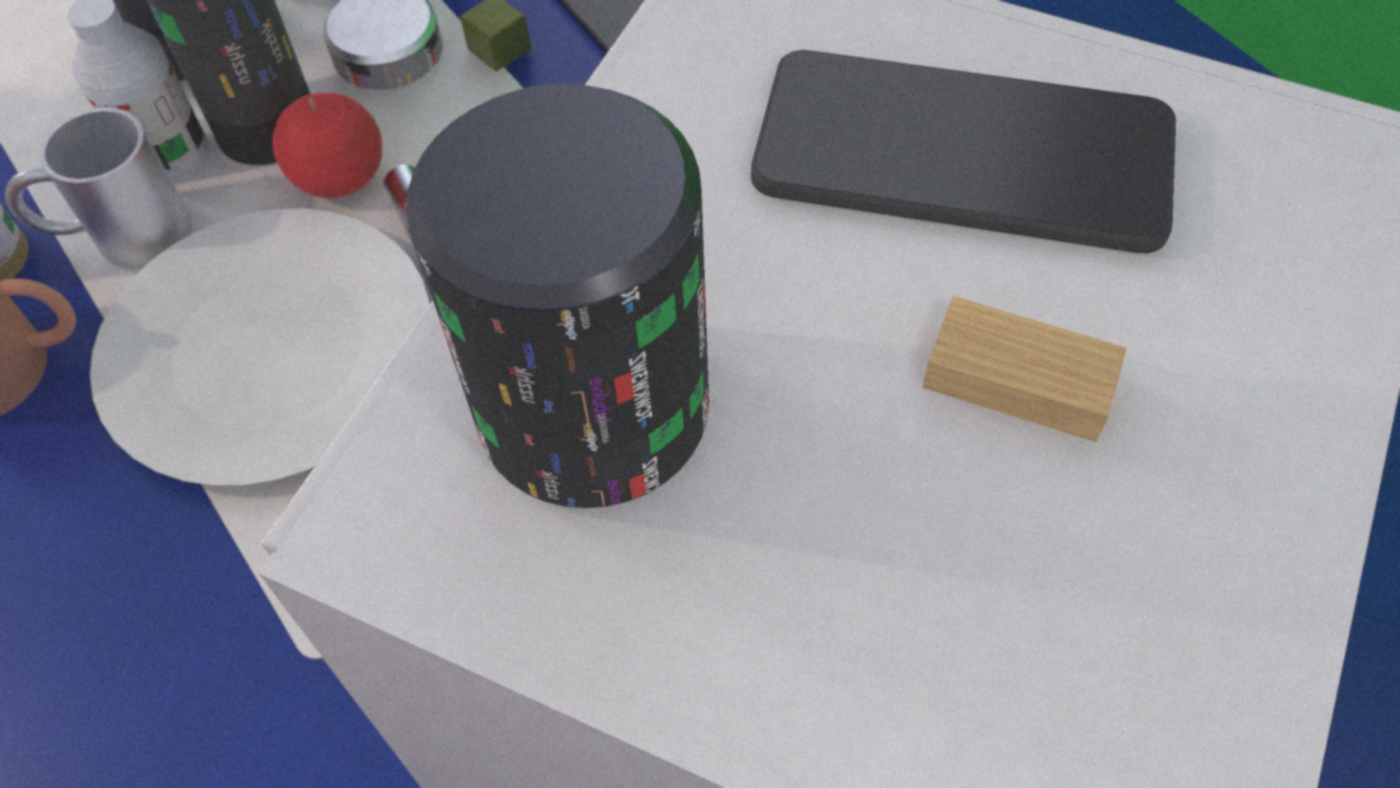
How far from the camera would you say the mug @ (113, 201) is? Report lengths in centimeters. Answer: 82.4
When you look at this photo, can you tell me which of the two, the point at (1010, 552) or the block @ (496, 33), is positioned farther away from the camera that took it? Answer: block @ (496, 33)
Which is nearer in depth, the bottle @ (136, 84) or the point at (990, 695)? Answer: point at (990, 695)
How much is the distance from the mug @ (113, 201) to the bottle @ (136, 84)? Report lengths in centimeters. Answer: 8.4
camera distance: the point at (468, 649) less than the plate @ (252, 344)? Answer: Yes
